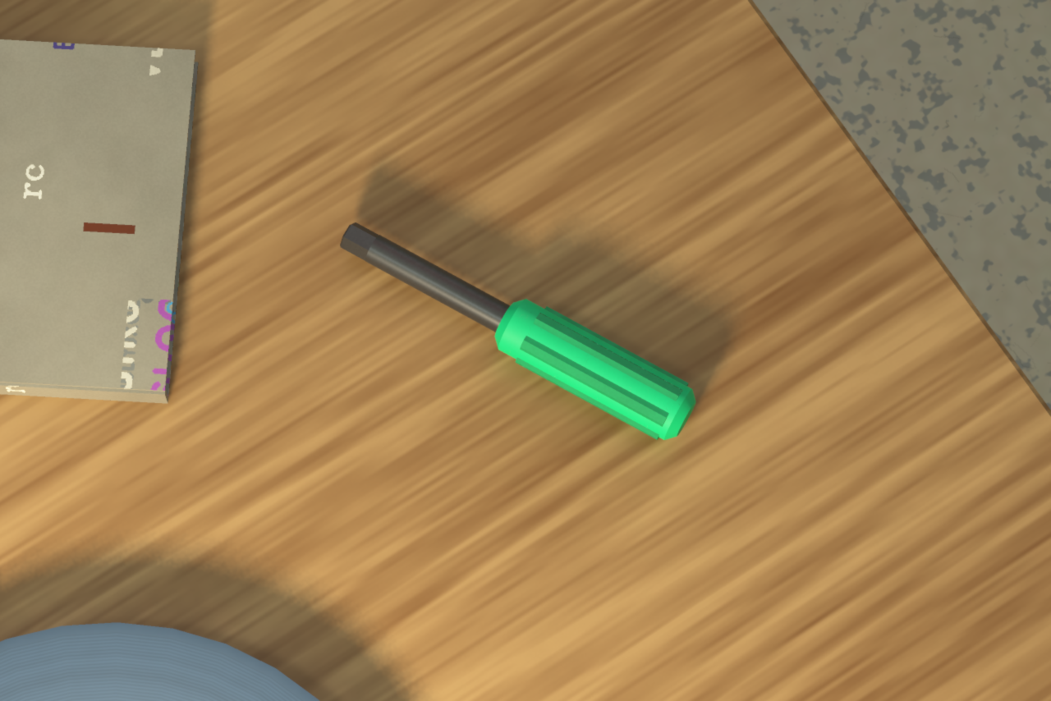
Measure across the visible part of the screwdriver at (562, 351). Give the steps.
Actual size ≈ 12.8 cm
Opposite edges: (345, 232), (687, 419)
Size in pixels = √((687 - 345)² + (419 - 232)²) = 390 px
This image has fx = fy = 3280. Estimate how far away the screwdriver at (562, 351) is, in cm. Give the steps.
Depth = focal length · actual size / size in pixels = 3280 · 12.8 / 390 = 107.7 cm
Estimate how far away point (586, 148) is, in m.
1.099
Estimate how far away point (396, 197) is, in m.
1.093
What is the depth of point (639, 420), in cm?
105.8
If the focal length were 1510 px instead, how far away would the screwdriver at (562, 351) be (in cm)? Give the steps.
Depth = focal length · actual size / size in pixels = 1510 · 12.8 / 390 = 49.6 cm
